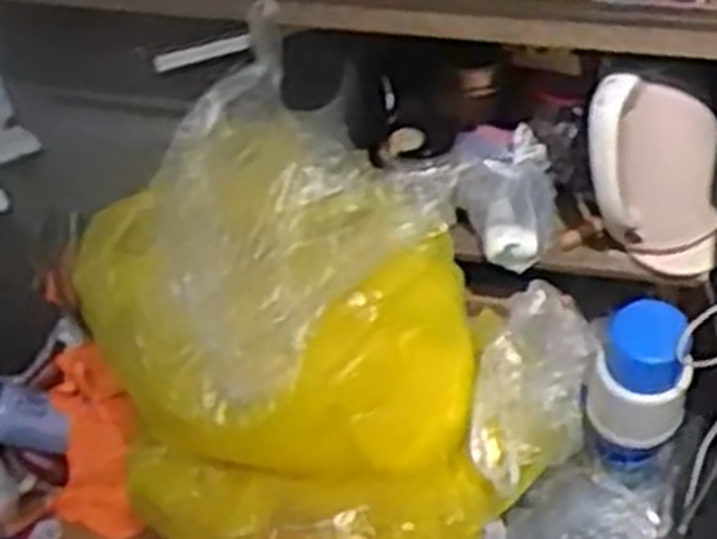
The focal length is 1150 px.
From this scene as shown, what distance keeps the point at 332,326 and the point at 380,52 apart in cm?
36.5

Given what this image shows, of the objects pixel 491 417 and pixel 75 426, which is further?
pixel 75 426

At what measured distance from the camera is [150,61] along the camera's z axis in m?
1.392

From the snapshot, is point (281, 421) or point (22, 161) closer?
point (281, 421)

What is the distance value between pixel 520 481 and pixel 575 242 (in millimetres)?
343

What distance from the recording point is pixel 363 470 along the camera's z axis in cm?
123.0

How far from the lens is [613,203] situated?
1.282 metres

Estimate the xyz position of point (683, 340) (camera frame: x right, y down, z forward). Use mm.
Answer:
(304, 67, 1062)

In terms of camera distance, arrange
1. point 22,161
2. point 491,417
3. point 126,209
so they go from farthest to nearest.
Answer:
point 22,161 → point 126,209 → point 491,417

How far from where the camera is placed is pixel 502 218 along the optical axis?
54.78 inches

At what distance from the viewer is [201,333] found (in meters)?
1.201

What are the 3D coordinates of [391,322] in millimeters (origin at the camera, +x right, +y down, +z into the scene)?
(34, 55, 1202)

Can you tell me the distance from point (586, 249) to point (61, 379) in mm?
771

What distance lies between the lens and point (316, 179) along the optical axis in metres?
1.175

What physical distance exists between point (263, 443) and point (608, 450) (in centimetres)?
37.1

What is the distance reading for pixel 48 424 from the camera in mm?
1624

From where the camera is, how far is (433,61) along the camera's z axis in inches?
54.89

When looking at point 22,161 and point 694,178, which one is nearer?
point 694,178

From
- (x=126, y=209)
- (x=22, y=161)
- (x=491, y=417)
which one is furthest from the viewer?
(x=22, y=161)

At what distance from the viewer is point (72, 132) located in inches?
59.12

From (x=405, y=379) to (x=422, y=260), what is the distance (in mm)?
126

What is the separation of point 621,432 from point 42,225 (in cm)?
83.8

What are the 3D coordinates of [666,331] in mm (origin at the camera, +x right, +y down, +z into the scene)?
(291, 58, 1069)
